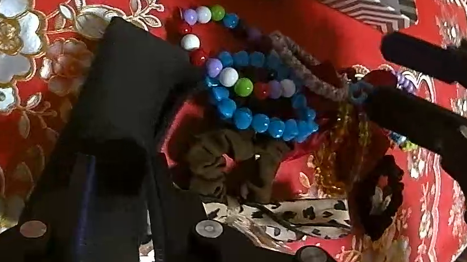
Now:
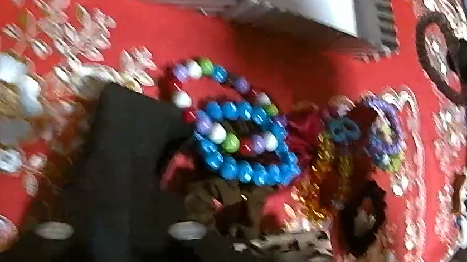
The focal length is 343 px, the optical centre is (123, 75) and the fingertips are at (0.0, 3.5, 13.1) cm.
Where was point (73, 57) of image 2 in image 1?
out of view
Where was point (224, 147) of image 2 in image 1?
[237, 91]
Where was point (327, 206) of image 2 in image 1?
[344, 178]
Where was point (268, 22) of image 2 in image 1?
out of view
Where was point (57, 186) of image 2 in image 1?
[53, 129]
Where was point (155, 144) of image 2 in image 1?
[164, 90]
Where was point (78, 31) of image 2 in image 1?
out of view
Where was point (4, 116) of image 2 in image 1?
[1, 51]
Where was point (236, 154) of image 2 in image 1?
[250, 100]
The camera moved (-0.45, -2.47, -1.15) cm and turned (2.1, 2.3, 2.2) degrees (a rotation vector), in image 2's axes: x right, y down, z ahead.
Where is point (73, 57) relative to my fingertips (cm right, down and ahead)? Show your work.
Match in image 1: out of view, so can't triangulate
Depth ≈ 18.7 cm
Right of the camera = (x − centre x) × depth ÷ focal length = (73 − 123) × 18.7 ÷ 343 = -2.7 cm
Down from the camera = (y − centre y) × depth ÷ focal length = (57 − 75) × 18.7 ÷ 343 = -1.0 cm
Offset = (right, down, depth) − fingertips = (-2.7, -1.0, 18.7) − (0.0, 3.5, 13.1) = (-2.7, -4.5, 5.6) cm
Would closing now pinch that exact spot? no
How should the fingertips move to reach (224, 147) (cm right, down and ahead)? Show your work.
Match in image 1: (237, 91)
Lens distortion: small
Without the rotation = (237, 91) rotated by (-2.1, -2.3, -2.2) degrees = (223, 99)
Shift in y = 99 − 147 = -48 px
Pixels from centre = 99 − 75 = 24 px
Depth = (focal length × move down − pixels from centre × move ahead) ÷ shift = (343 × (-2.47) − 24 × (-1.15)) ÷ (-48) = (-847.21 − (-27.6)) ÷ (-48) = -819.61 ÷ (-48) = 17.1 cm
Right of the camera ≈ 5.3 cm
Down from the camera ≈ 3.8 cm
Offset = (right, down, depth) − fingertips = (5.3, 3.8, 17.1) − (0.0, 3.5, 13.1) = (5.3, 0.3, 4.0) cm
Would closing now pinch that exact spot? no
